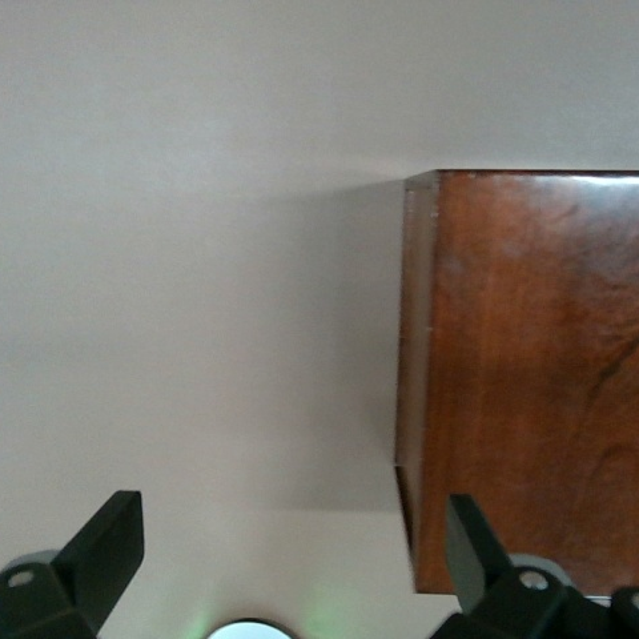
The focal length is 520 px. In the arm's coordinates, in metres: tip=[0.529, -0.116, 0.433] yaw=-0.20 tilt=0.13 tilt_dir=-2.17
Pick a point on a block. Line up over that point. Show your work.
Block: at (575, 332)
Spot straight below the gripper: (336, 302)
Offset right in the picture ≈ 0.182 m
Offset up in the picture ≈ 0.010 m, ignoring height (the point only appears below the landing spot because of the viewpoint)
Picture right, in the arm's axes = (cos(yaw), sin(yaw)) = (cos(-0.20), sin(-0.20)) = (0.980, -0.199)
Picture up, in the arm's axes = (-sin(yaw), cos(yaw)) = (0.199, 0.980)
Move = offset right × picture right + offset up × picture up = 0.182 × (0.980, -0.199) + 0.010 × (0.199, 0.980) = (0.180, -0.026) m
New position = tip + move = (0.529, -0.116) + (0.180, -0.026) = (0.709, -0.142) m
Distance to move = √(0.180² + (-0.026)²) = 0.182 m
Lined up before moving (within 0.02 m)? 0.182 ≥ 0.02, so no
